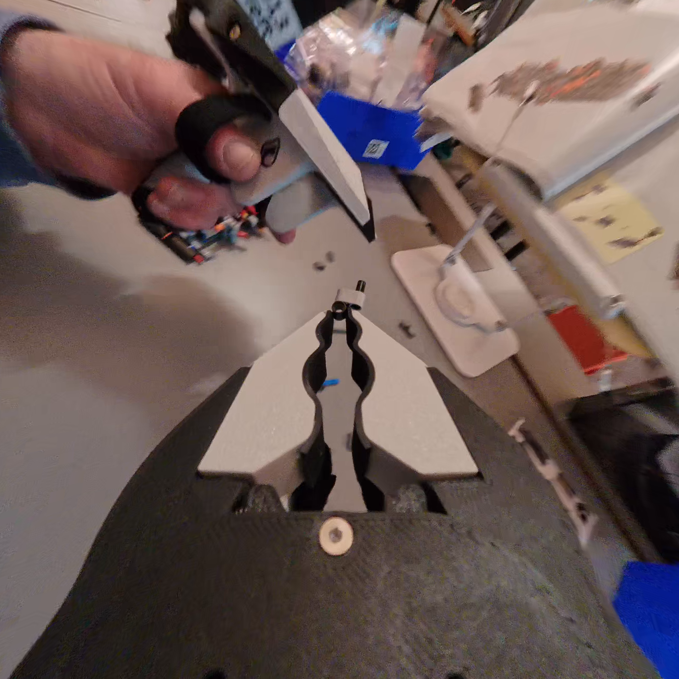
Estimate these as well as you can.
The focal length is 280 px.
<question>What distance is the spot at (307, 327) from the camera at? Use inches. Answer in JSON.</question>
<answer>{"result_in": 4.5}</answer>
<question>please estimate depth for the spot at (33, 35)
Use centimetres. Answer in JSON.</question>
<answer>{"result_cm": 13.9}</answer>
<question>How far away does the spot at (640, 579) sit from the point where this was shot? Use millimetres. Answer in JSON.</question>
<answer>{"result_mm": 335}</answer>
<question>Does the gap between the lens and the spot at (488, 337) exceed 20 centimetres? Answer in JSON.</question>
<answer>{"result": true}</answer>
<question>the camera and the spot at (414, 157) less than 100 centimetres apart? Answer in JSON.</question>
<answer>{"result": true}</answer>
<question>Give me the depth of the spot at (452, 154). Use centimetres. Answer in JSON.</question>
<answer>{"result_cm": 272.3}</answer>
